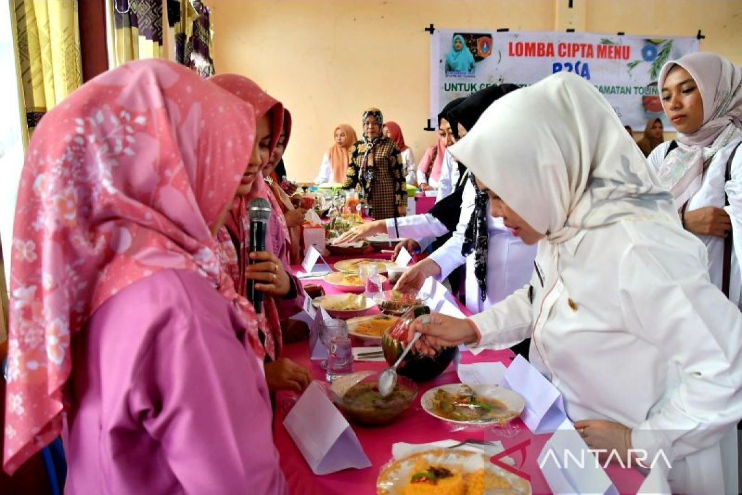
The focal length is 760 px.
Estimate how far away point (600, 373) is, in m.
1.611
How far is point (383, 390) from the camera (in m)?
1.660
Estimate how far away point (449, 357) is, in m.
1.841
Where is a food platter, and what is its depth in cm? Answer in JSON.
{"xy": [472, 404], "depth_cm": 167.9}
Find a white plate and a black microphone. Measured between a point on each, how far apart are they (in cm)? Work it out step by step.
White plate: pixel (478, 390), depth ~ 173.9 cm
Black microphone: pixel (257, 244), depth ~ 173.6 cm
Offset in the image plane ~ 60.4 cm
Depth offset = 173.9 - 173.6 = 0.3 cm
Total distance = sqrt(offset in the image plane**2 + depth offset**2) = sqrt(60.4**2 + 0.3**2) = 60.4 cm
